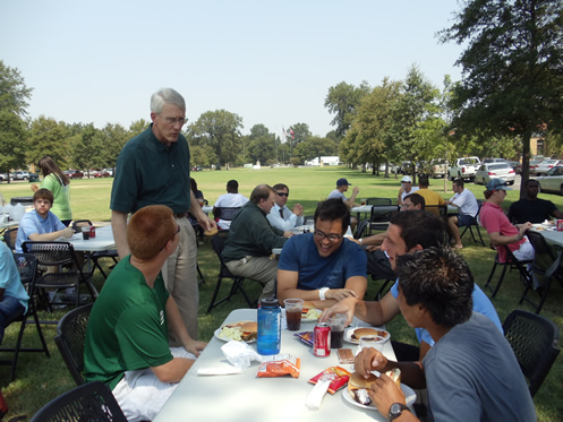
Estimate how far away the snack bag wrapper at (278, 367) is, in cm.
194.4
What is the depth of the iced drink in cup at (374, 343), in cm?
212.3
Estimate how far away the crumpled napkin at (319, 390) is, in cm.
170.1
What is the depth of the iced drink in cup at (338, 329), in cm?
220.9
